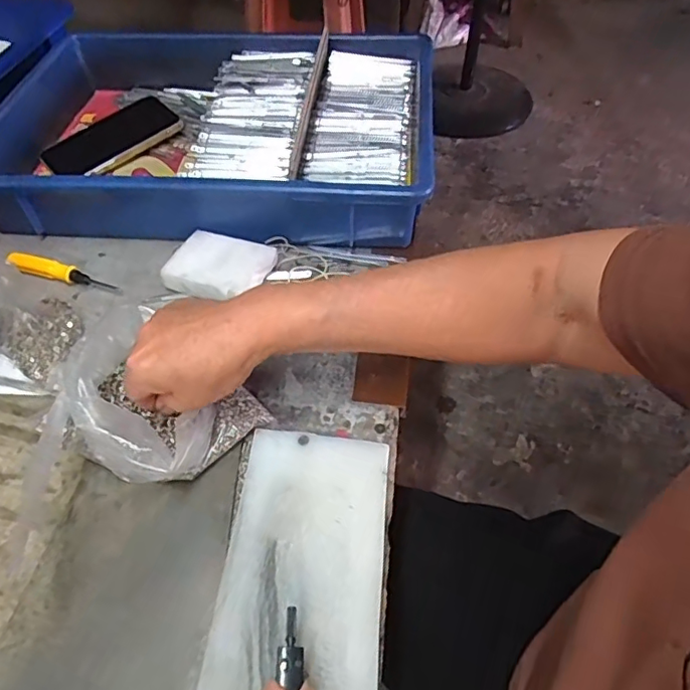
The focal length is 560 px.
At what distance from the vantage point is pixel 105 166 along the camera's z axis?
56.8cm

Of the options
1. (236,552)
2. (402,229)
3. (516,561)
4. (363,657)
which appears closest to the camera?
(363,657)

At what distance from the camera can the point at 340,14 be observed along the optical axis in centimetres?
150.3

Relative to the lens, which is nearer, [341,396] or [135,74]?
[341,396]

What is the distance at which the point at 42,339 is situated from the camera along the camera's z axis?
428 mm

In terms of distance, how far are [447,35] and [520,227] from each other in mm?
983

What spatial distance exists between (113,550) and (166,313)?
0.15m

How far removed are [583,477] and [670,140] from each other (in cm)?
106.3

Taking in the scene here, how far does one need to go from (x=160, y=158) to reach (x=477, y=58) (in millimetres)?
1718

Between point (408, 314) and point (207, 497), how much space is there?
0.18m

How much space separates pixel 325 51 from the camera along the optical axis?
57.2 cm

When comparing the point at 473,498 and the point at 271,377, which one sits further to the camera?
the point at 473,498

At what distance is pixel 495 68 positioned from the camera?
1.92m

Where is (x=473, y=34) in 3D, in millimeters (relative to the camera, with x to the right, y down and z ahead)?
(453, -1099, 1938)

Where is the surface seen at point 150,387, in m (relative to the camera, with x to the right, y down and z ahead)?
(-0.121, 0.026, 0.350)

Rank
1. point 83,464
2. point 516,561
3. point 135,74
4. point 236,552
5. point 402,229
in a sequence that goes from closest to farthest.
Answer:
point 236,552, point 83,464, point 516,561, point 402,229, point 135,74

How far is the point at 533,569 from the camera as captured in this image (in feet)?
1.41

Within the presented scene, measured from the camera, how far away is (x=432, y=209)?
58.48 inches

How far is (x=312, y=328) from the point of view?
0.34 metres

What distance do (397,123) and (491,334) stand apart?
0.956 ft

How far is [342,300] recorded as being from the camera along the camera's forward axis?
0.34 m

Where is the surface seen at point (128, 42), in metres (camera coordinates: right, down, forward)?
(-0.248, -0.345, 0.616)

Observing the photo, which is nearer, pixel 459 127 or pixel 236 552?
pixel 236 552
